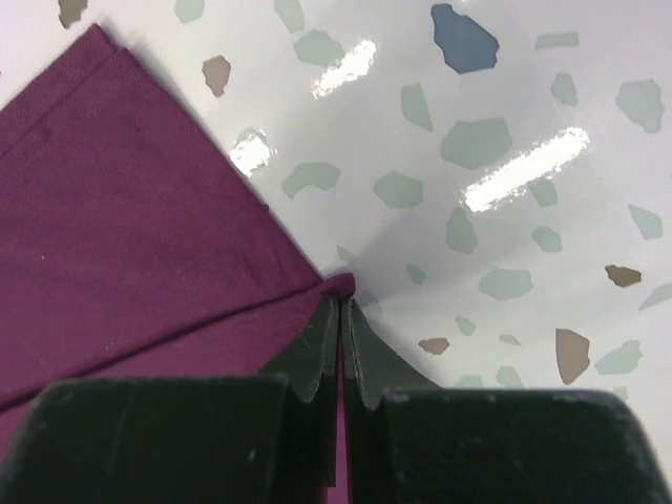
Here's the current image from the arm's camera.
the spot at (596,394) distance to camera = 3 centimeters
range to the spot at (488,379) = 16 centimeters
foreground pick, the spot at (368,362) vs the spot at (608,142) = the spot at (368,362)
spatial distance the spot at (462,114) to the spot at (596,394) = 10 centimeters
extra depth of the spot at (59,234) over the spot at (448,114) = 3 centimeters
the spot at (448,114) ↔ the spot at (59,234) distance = 14 centimeters
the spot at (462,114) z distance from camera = 12 centimeters
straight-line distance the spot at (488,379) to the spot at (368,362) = 10 centimeters
